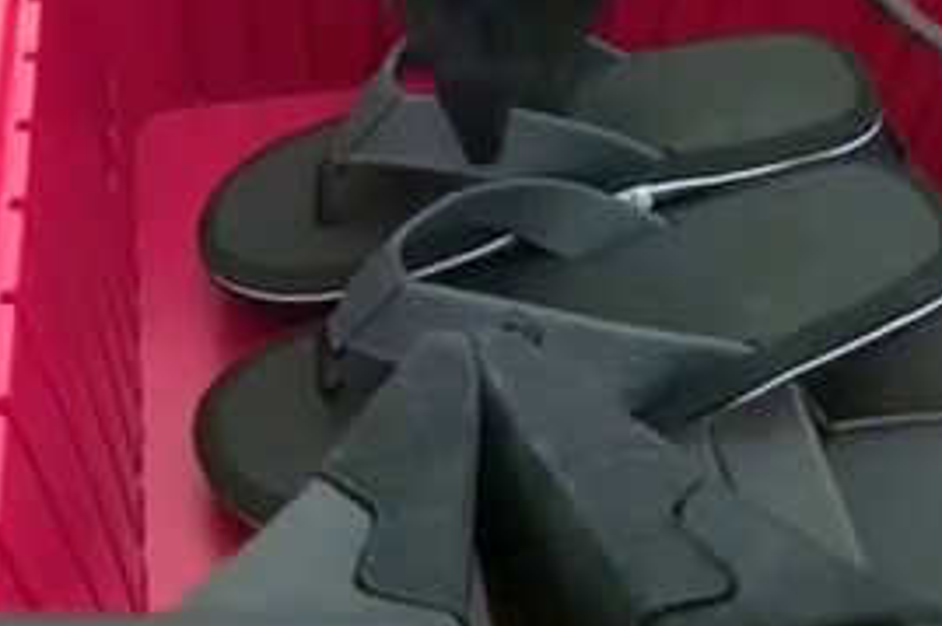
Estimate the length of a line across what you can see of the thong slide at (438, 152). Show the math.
Physical size ≈ 27.8 cm
Edge pixels: (201, 220), (828, 42)
Size in the image = √((828 − 201)² + (220 − 42)²) = 652 px
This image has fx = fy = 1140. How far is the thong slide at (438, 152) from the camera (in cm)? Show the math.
Depth = focal length × physical size ÷ size in the image = 1140 × 27.8 ÷ 652 = 48.6 cm
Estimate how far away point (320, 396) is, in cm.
42.7
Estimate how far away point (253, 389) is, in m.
0.440
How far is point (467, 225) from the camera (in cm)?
43.0
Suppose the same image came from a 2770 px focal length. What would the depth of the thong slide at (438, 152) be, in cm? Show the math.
Depth = focal length × physical size ÷ size in the image = 2770 × 27.8 ÷ 652 = 118.1 cm
